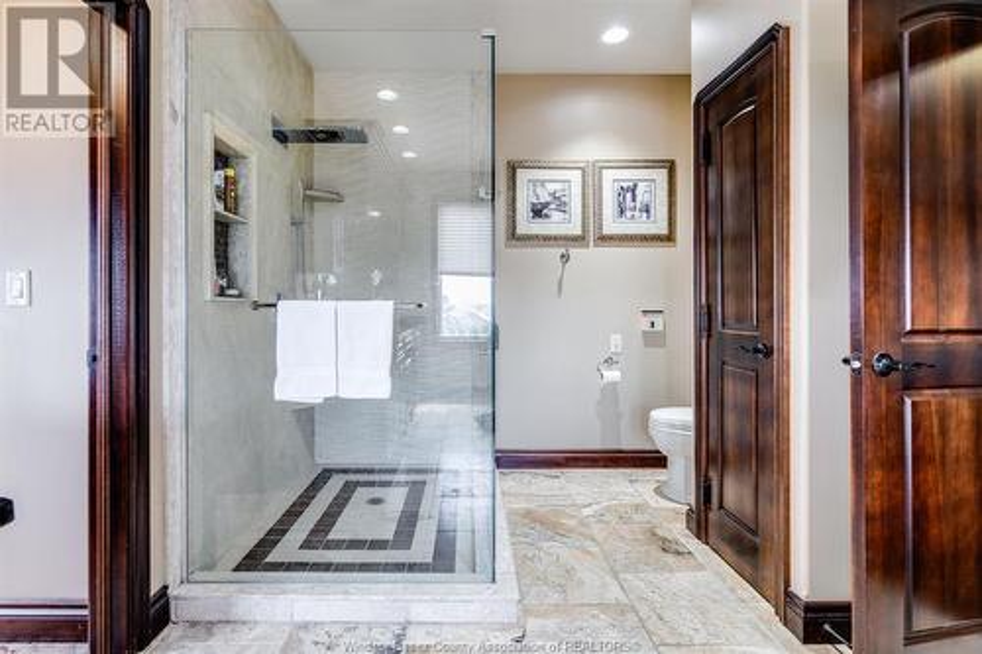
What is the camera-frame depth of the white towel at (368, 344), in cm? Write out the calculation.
Opposite edges: (365, 300), (365, 399)
True span across the view ≈ 37.9 cm
Span in the image = 399 - 300 = 99 px
Focal length ≈ 560 px
Depth = focal length × true span / span in the image = 560 × 37.9 / 99 = 214.4 cm
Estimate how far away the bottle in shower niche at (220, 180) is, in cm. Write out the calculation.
Opposite edges: (221, 154), (217, 204)
True span across the view ≈ 20.4 cm
Span in the image = √((221 - 217)² + (204 - 154)²) = 50 px
Depth = focal length × true span / span in the image = 560 × 20.4 / 50 = 228.5 cm
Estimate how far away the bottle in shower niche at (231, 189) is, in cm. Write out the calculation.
Opposite edges: (231, 165), (231, 213)
True span across the view ≈ 19.8 cm
Span in the image = 213 - 165 = 48 px
Depth = focal length × true span / span in the image = 560 × 19.8 / 48 = 231.0 cm
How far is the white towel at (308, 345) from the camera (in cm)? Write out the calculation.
Opposite edges: (305, 300), (305, 403)
True span across the view ≈ 39.2 cm
Span in the image = 403 - 300 = 103 px
Depth = focal length × true span / span in the image = 560 × 39.2 / 103 = 213.1 cm
